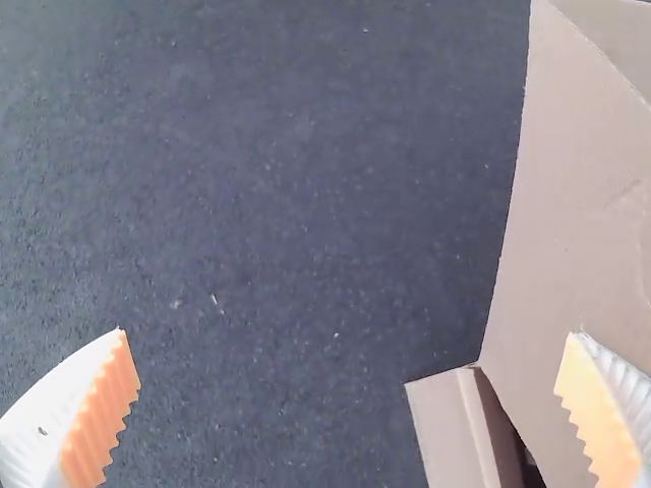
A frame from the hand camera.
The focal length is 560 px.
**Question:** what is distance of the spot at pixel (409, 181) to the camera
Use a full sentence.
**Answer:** The distance between the lens and the spot at pixel (409, 181) is 30.3 centimeters.

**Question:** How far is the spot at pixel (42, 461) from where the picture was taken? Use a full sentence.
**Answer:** The camera depth at the spot at pixel (42, 461) is 7.9 centimeters.

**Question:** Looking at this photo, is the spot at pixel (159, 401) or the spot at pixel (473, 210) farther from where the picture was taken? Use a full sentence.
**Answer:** Of the spot at pixel (159, 401) and the spot at pixel (473, 210), the camera is farther from the spot at pixel (473, 210).

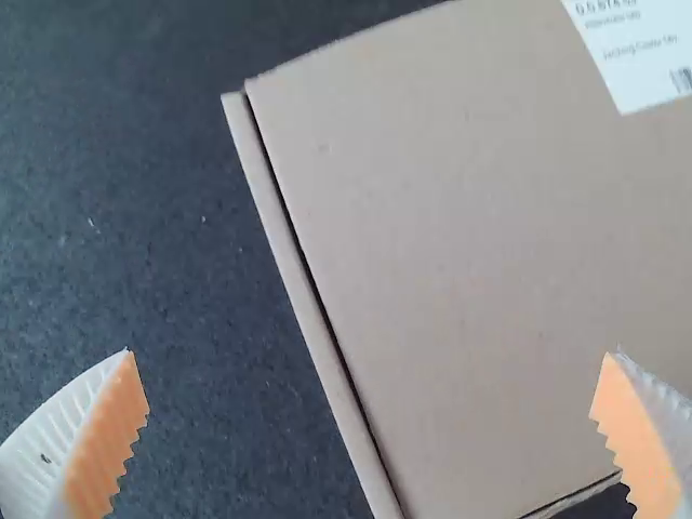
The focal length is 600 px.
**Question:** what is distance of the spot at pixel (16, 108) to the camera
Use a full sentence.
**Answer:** The distance between the lens and the spot at pixel (16, 108) is 29.3 centimeters.

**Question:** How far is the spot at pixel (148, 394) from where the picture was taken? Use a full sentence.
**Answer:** The camera depth at the spot at pixel (148, 394) is 24.6 centimeters.

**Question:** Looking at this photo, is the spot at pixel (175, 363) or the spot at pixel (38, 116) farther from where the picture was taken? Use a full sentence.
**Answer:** Of the spot at pixel (175, 363) and the spot at pixel (38, 116), the camera is farther from the spot at pixel (38, 116).

